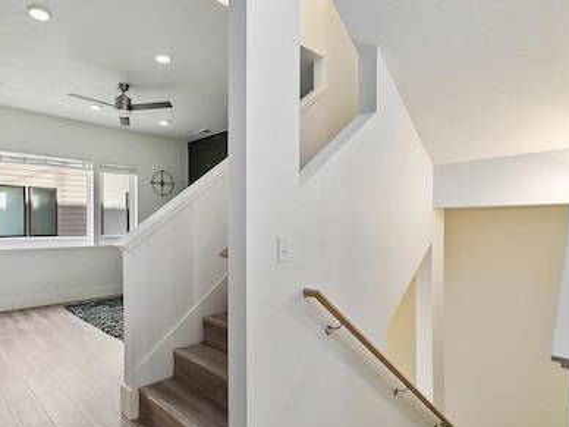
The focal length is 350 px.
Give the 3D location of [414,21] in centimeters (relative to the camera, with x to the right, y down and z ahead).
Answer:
(71, -110, 225)

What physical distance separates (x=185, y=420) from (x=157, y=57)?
10.2 ft

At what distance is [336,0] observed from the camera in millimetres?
2305

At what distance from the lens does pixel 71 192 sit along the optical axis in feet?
16.3

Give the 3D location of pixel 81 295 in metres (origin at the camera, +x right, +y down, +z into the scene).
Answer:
(-3.14, 1.27, 4.85)

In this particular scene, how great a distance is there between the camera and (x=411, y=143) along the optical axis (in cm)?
293

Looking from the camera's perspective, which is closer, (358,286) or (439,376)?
(358,286)

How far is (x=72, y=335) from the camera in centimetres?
343

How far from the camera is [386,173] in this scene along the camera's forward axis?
2581 mm

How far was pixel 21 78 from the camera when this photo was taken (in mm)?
3378

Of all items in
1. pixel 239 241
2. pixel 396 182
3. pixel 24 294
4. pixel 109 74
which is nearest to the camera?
pixel 239 241

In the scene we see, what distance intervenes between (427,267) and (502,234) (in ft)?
2.95

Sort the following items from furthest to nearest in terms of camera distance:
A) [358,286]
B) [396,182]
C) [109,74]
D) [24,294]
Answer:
[24,294]
[109,74]
[396,182]
[358,286]

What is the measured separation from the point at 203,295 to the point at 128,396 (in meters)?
0.83

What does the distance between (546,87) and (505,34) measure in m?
0.45

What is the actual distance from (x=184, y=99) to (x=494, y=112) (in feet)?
10.8

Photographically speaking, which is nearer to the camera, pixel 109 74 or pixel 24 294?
pixel 109 74

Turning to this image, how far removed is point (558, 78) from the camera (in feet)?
7.67

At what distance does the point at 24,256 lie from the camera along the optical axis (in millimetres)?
4291

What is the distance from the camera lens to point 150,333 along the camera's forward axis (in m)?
2.18

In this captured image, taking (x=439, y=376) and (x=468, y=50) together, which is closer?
(x=468, y=50)

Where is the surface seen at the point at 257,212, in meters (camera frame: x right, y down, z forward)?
(-0.13, 0.00, 1.51)

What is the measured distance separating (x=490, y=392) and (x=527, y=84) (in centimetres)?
280
